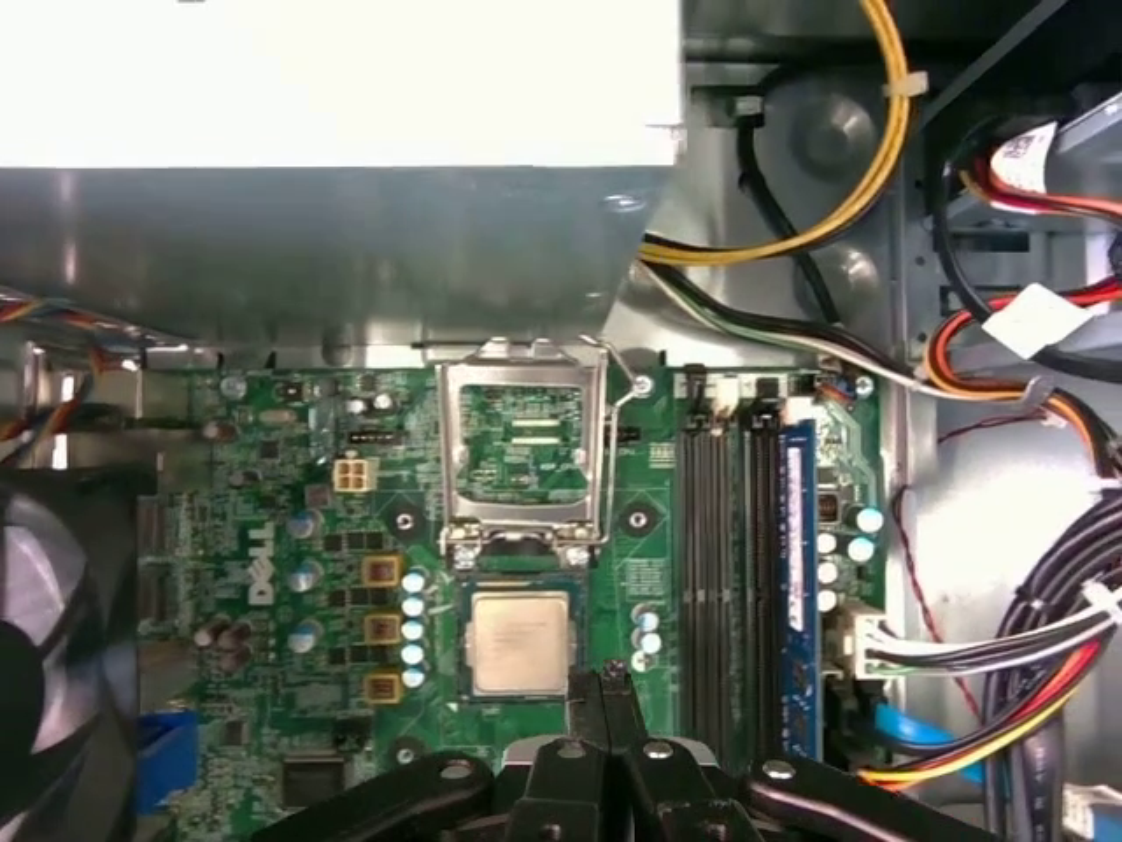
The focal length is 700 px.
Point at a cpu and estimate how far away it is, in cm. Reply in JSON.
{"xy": [521, 641], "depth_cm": 21.9}
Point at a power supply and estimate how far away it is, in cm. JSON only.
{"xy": [335, 211], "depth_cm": 10.3}
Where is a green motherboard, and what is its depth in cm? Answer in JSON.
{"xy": [265, 456], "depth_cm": 22.4}
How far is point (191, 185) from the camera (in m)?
0.09
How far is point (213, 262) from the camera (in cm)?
13.0
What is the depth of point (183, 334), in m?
0.21
